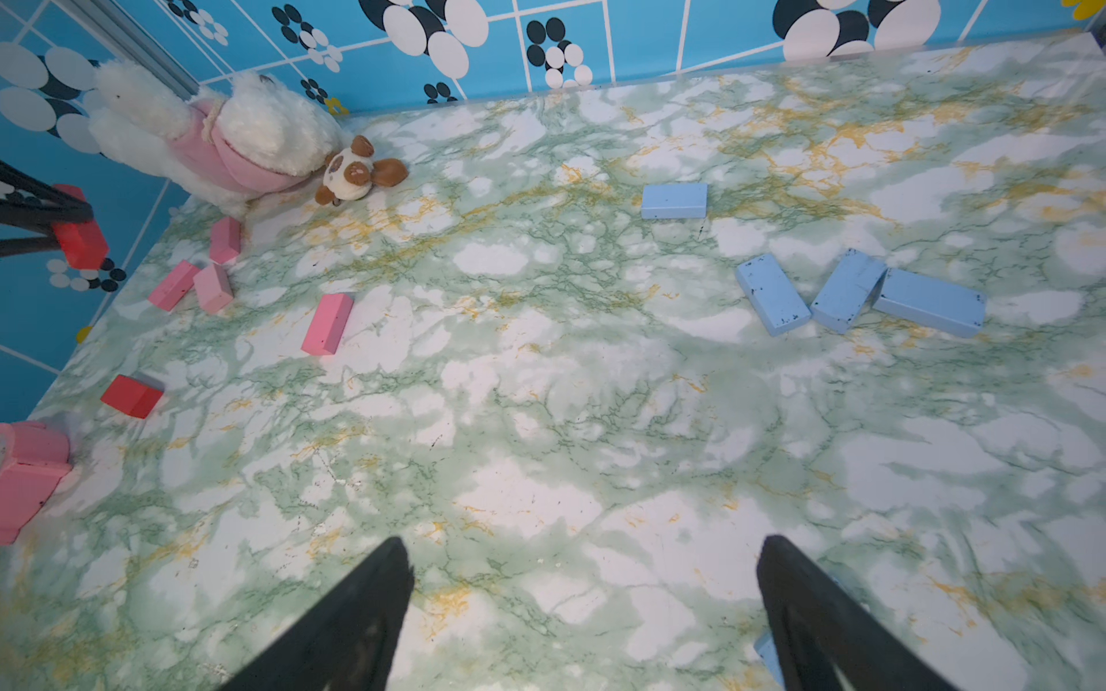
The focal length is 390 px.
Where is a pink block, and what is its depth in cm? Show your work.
Pixel: (328, 325)
Edges: (316, 355), (340, 294)
Span in the image = sqrt((340 - 316)^2 + (355 - 294)^2) = 66 px
Real span ≈ 6.4 cm
Depth = focal length * real span / span in the image = 390 * 6.4 / 66 = 37.8 cm
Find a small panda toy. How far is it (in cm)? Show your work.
Pixel: (351, 176)
Edges: (347, 147), (365, 194)
Span in the image = sqrt((365 - 347)^2 + (194 - 147)^2) = 50 px
Real span ≈ 6.1 cm
Depth = focal length * real span / span in the image = 390 * 6.1 / 50 = 47.6 cm
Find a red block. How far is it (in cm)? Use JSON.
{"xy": [128, 394], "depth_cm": 40.1}
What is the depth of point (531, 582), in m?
0.26
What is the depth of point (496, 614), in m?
0.26
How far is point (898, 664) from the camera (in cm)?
5.6
